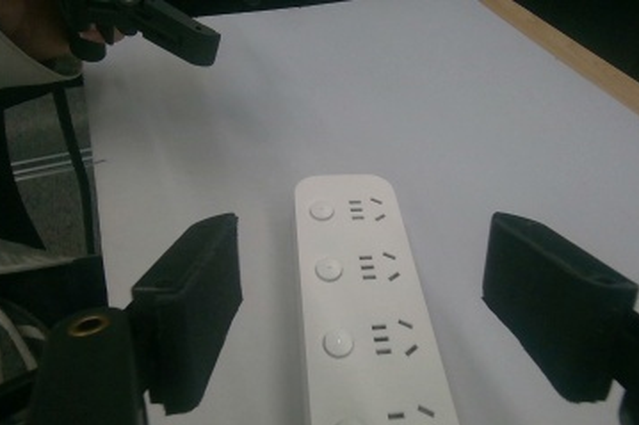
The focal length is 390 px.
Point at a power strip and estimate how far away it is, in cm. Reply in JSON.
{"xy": [376, 379], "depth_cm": 18.4}
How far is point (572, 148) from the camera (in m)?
0.359
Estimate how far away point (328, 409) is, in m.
0.175
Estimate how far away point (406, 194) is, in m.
0.305
